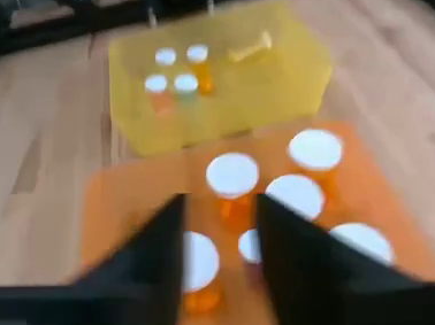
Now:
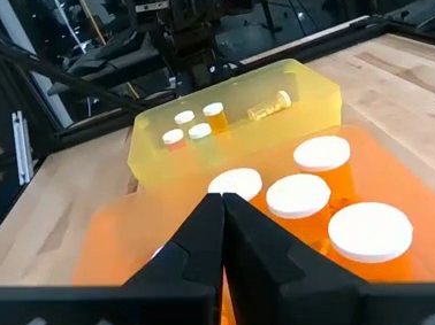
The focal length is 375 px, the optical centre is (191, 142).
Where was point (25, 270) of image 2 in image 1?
[2, 214]
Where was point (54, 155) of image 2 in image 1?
[2, 60]
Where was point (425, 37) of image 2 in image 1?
out of view
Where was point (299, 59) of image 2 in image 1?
out of view
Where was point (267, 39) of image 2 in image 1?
out of view
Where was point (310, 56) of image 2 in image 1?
out of view
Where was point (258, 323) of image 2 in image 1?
on the gripper
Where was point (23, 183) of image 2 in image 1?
out of view
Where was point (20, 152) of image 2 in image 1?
out of view
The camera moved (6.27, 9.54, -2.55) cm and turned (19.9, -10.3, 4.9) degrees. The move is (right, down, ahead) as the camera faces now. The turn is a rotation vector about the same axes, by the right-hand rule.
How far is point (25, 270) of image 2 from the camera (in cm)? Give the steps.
In image 1: (2, 214)
Lens distortion: small
Without the rotation = (2, 214) rotated by (-19.9, 10.3, -4.9) degrees = (73, 369)
Parallax in y = 369 - 270 = 99 px
Pixels from centre = 369 - 142 = 227 px
Depth = (focal length · move down - pixels from centre · move ahead) / parallax = (375 · 9.54 - 227 · (-2.55)) / 99 = (3577.5 - (-578.85)) / 99 = 4156.35 / 99 = 42.0 cm
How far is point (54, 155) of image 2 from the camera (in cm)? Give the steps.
In image 1: (2, 60)
Lens distortion: small
Without the rotation = (2, 60) rotated by (-19.9, 10.3, -4.9) degrees = (81, 206)
Parallax in y = 206 - 155 = 51 px
Pixels from centre = 206 - 142 = 64 px
Depth = (focal length · move down - pixels from centre · move ahead) / parallax = (375 · 9.54 - 64 · (-2.55)) / 51 = (3577.5 - (-163.2)) / 51 = 3740.7 / 51 = 73.3 cm
